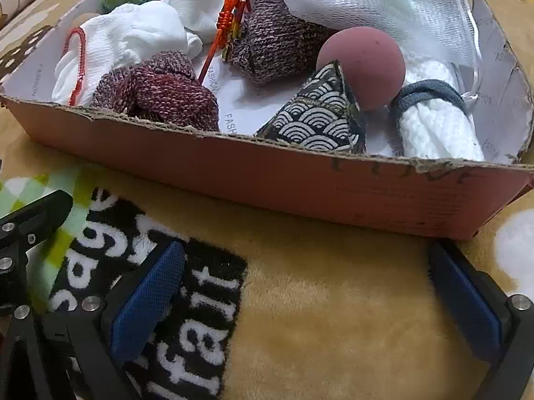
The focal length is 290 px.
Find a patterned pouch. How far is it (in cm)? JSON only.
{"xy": [321, 118], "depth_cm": 10.3}
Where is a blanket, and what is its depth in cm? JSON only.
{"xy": [334, 348], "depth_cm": 8.7}
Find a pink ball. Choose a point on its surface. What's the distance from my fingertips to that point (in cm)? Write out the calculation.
Where the fingertips would meet: at (309, 238), depth ~ 12.9 cm
Pink ball: at (368, 54), depth ~ 11.4 cm
Ahead = object depth - fingertip depth = 11.4 - 12.9 = -1.5 cm
Right of the fingertips ~ 2.5 cm
Down from the fingertips ~ -8.0 cm
Distance = sqrt(ahead**2 + right**2 + down**2) = sqrt((-1.5)**2 + 2.5**2 + (-8.0)**2) = 8.5 cm
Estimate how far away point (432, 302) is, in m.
0.09
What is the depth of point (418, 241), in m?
0.11
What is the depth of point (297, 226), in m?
0.11
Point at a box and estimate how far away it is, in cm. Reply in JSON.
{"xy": [400, 195], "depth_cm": 8.3}
